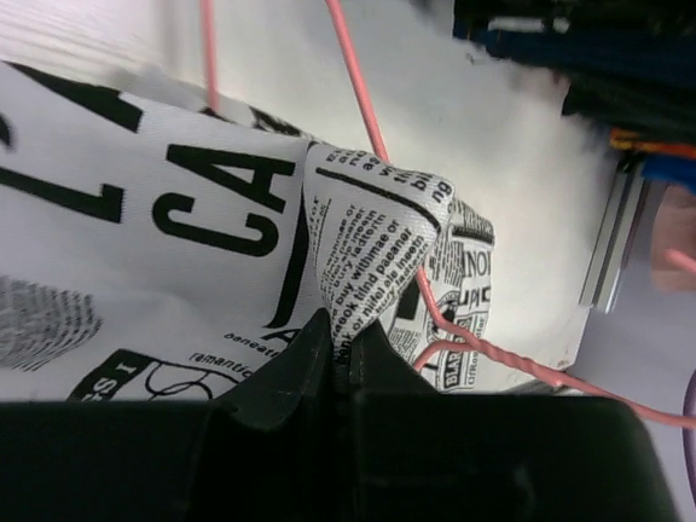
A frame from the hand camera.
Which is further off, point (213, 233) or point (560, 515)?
point (213, 233)

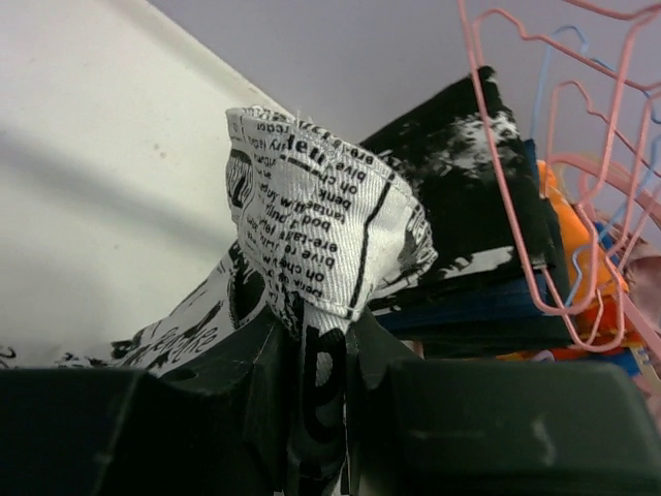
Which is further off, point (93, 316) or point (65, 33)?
point (65, 33)

